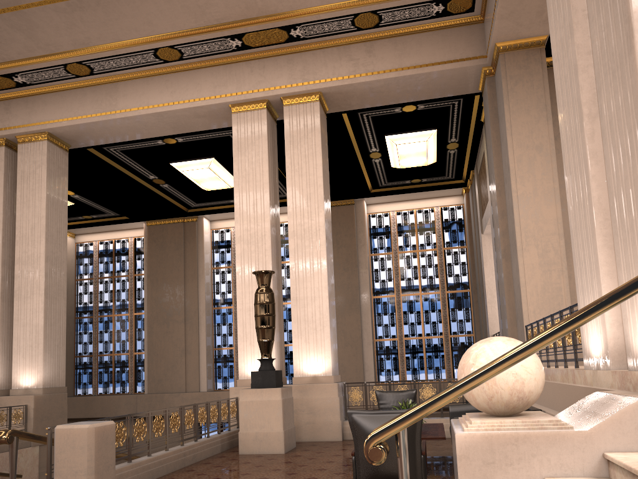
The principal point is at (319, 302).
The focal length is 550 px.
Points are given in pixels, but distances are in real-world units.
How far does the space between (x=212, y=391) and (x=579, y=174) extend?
14515 millimetres

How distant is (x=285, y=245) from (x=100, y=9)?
956 cm

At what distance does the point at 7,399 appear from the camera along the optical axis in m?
10.6

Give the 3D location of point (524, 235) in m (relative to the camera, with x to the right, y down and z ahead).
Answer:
(3.21, -1.05, 8.56)

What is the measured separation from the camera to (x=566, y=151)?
457 centimetres

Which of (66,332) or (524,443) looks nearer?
(524,443)

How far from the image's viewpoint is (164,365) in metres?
17.5

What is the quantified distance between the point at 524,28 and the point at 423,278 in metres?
8.96

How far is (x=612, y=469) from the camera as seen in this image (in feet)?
8.93

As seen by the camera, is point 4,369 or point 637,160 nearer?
point 637,160

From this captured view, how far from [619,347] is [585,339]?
557mm

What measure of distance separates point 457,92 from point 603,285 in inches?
304

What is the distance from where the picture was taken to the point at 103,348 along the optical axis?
18.8 m

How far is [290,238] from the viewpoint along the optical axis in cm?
1009

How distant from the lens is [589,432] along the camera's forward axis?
9.28ft

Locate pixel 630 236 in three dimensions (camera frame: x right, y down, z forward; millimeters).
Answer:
(1867, -398, 3287)

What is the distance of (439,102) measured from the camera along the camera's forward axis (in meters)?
11.2

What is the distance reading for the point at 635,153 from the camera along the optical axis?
10.3 ft

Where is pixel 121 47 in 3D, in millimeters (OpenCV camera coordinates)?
(-3644, -4690, 10112)

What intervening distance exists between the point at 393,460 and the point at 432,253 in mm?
13000

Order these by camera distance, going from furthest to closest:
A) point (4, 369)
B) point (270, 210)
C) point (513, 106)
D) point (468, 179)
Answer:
point (468, 179) → point (4, 369) → point (270, 210) → point (513, 106)

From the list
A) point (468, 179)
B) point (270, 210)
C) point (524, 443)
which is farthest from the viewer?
point (468, 179)

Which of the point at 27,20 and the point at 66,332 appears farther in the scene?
the point at 66,332
